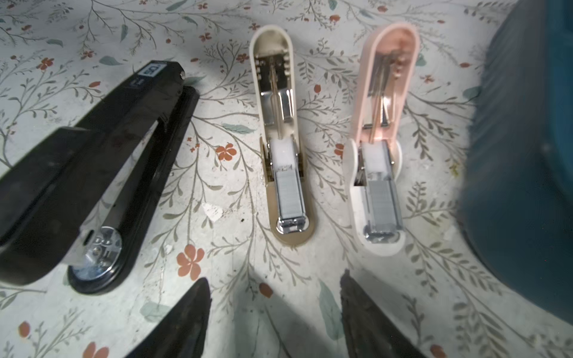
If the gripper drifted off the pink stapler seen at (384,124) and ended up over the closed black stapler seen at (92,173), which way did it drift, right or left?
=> left
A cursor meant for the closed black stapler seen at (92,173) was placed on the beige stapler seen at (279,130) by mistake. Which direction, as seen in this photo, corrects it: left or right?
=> left
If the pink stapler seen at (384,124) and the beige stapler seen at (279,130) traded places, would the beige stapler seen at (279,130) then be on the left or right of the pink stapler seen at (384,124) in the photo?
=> right
